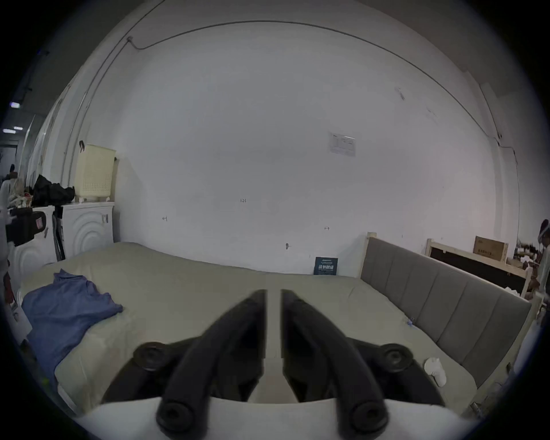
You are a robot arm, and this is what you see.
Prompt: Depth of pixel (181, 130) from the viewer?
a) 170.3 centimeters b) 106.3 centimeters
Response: b

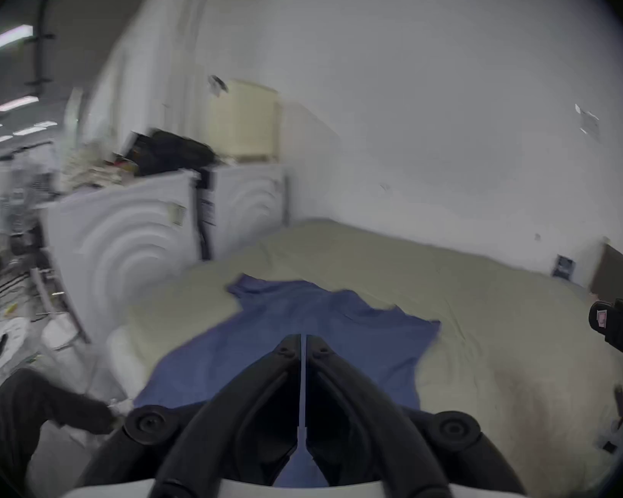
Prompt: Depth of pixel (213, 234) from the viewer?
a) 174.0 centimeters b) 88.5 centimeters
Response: b

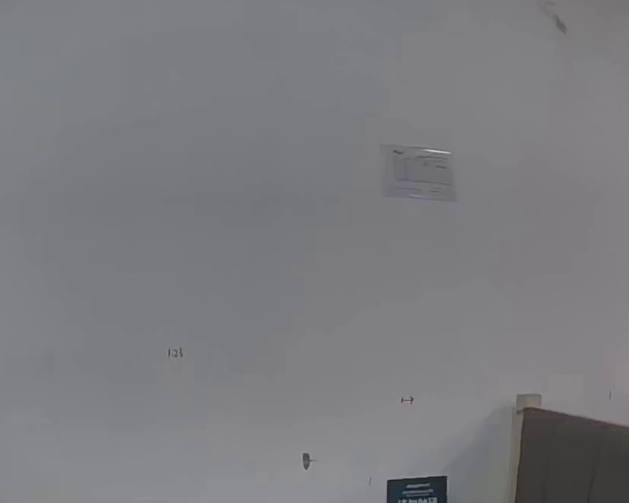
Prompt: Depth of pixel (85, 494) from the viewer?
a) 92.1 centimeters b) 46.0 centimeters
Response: a

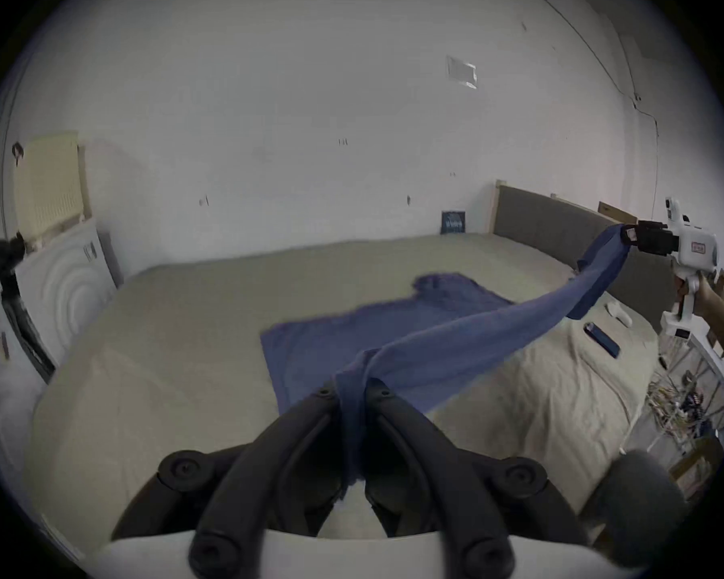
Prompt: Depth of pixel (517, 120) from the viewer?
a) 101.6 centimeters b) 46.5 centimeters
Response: a

